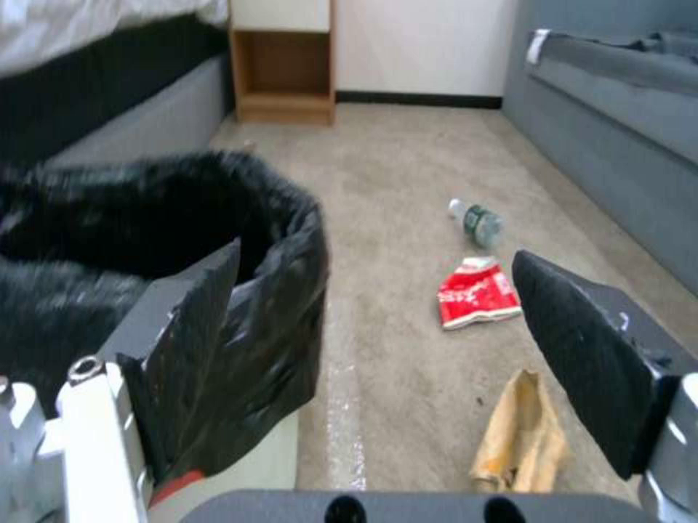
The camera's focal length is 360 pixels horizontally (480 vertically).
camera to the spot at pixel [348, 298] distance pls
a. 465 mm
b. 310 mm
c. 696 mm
c. 696 mm
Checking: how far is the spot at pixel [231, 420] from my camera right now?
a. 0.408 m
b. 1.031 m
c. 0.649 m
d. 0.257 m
d. 0.257 m
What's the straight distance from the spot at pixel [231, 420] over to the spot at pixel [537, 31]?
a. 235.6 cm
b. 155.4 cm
b. 155.4 cm
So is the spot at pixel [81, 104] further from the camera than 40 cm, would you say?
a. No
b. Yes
b. Yes
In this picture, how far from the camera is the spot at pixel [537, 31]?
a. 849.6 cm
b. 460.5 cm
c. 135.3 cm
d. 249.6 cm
c. 135.3 cm
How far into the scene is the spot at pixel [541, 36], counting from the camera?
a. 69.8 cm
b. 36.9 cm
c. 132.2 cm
c. 132.2 cm
